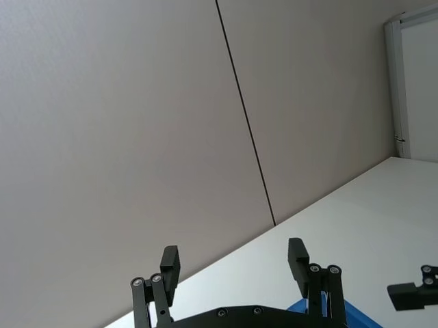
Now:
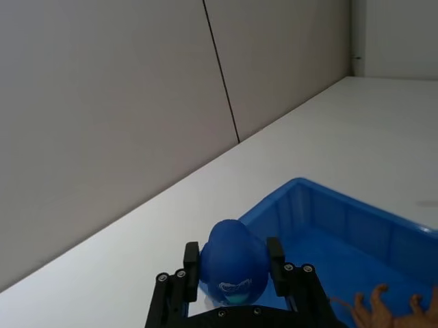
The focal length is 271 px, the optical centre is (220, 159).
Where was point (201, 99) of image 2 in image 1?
[238, 186]
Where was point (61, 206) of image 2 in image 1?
[104, 283]
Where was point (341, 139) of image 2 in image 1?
[380, 234]
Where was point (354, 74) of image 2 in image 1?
[399, 154]
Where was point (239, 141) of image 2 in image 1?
[274, 225]
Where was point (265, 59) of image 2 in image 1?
[301, 146]
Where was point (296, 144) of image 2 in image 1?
[332, 234]
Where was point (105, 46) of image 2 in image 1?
[155, 146]
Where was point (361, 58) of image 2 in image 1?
[404, 141]
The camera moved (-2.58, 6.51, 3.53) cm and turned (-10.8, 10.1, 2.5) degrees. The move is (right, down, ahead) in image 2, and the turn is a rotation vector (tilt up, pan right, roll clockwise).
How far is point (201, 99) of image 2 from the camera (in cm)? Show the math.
Match in image 1: (238, 186)
Lens distortion: small
With the camera's turn undone = (238, 186) rotated by (10.8, -10.1, -2.5) degrees = (190, 135)
Parallax in y = 135 - 99 = 36 px
Pixels from centre = 135 - 159 = -24 px
Depth = (focal length · move down - pixels from centre · move ahead) / parallax = (271 · 6.51 - (-24) · 3.53) / 36 = (1764.21 - (-84.72)) / 36 = 1848.93 / 36 = 51.4 cm
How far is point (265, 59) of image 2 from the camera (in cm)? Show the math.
Match in image 1: (301, 146)
Lens distortion: small
With the camera's turn undone = (301, 146) rotated by (10.8, -10.1, -2.5) degrees = (251, 93)
Parallax in y = 93 - 59 = 34 px
Pixels from centre = 93 - 159 = -66 px
Depth = (focal length · move down - pixels from centre · move ahead) / parallax = (271 · 6.51 - (-66) · 3.53) / 34 = (1764.21 - (-232.98)) / 34 = 1997.19 / 34 = 58.7 cm
